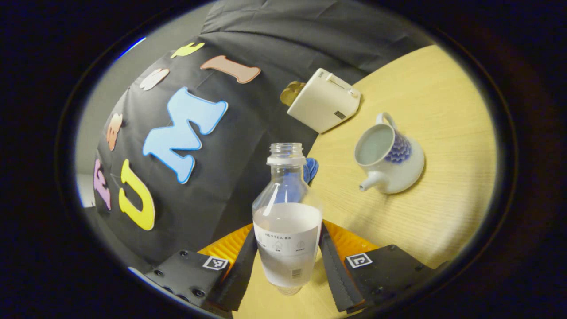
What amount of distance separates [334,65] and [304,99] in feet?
1.660

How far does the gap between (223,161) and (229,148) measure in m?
0.061

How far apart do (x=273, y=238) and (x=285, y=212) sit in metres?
0.025

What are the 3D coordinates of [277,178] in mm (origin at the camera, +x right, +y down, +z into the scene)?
(-4, 14, 107)

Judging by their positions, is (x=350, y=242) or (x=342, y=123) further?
(x=342, y=123)

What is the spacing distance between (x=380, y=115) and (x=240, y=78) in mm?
635

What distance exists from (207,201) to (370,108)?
65.7 cm

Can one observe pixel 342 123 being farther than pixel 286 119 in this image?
No

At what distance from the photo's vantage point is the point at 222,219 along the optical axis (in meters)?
0.493

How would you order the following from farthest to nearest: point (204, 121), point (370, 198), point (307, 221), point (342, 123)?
1. point (204, 121)
2. point (342, 123)
3. point (370, 198)
4. point (307, 221)

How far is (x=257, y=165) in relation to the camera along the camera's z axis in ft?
1.761

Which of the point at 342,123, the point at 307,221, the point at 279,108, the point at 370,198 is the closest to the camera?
the point at 307,221

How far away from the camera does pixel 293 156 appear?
105 millimetres

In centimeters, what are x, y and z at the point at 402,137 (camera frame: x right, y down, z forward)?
(12.2, -2.9, 10.5)

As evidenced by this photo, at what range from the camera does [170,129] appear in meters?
0.454

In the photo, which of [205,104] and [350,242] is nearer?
[350,242]

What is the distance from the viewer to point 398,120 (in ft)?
0.611

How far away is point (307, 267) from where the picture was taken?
3.85 inches

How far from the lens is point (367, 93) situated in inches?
13.73

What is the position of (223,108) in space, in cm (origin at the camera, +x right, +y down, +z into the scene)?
(-25.2, -25.5, 51.3)

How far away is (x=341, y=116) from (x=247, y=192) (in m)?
0.446

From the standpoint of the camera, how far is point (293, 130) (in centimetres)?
57.6

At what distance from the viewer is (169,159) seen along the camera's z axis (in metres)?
0.452
